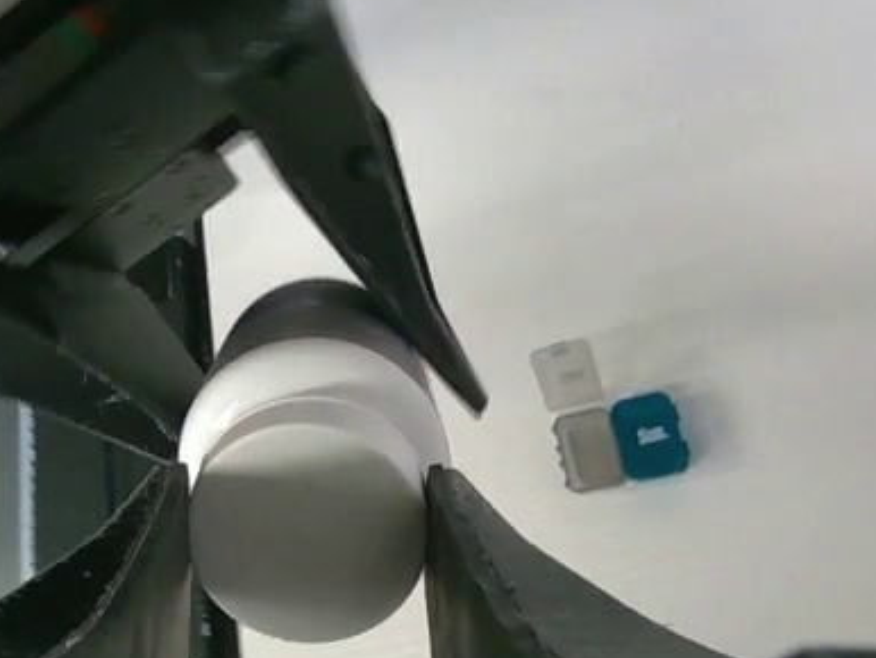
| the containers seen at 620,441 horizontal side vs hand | right |
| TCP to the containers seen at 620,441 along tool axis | 16.6 centimetres |
